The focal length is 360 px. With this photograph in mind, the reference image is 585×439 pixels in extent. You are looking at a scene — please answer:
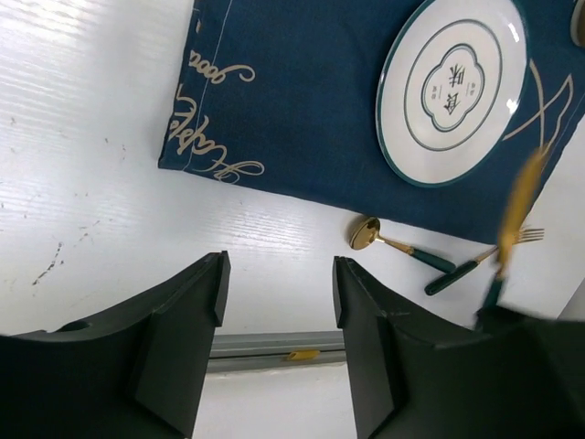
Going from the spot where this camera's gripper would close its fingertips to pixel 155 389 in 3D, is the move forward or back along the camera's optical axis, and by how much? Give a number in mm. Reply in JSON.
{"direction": "back", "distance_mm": 65}

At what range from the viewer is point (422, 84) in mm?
321

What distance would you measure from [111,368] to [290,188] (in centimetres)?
24.8

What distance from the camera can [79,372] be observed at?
0.055 m

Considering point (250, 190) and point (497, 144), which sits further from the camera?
point (497, 144)

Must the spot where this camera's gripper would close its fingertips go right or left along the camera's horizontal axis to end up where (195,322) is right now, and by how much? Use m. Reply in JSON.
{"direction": "left", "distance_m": 0.025}

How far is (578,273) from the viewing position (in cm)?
64.1

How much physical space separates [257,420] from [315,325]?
0.143 meters

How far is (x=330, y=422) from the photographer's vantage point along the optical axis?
1.661ft

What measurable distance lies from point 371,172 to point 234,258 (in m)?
0.148

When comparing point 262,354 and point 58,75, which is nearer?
point 58,75

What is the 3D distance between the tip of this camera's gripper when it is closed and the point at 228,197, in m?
0.161

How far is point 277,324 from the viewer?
0.387 metres

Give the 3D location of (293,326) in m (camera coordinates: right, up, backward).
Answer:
(0.002, -0.114, -0.398)

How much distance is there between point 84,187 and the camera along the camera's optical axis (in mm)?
250

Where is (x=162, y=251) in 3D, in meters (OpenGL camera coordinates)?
(-0.107, -0.024, -0.295)

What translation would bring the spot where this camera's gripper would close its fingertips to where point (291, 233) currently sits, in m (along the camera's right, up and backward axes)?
(0.005, 0.006, -0.191)

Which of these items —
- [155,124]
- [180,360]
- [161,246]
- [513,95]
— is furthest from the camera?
[513,95]

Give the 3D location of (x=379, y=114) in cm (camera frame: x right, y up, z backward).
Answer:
(7.4, 9.1, -30.2)

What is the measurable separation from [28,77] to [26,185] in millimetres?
69

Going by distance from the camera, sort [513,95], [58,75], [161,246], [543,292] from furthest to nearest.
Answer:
[543,292] → [513,95] → [161,246] → [58,75]

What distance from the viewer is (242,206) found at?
30.7cm

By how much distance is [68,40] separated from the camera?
0.211 meters

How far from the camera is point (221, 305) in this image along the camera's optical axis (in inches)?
5.82

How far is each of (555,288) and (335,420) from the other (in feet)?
1.486

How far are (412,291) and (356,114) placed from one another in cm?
25.6

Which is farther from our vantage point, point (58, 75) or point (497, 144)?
point (497, 144)
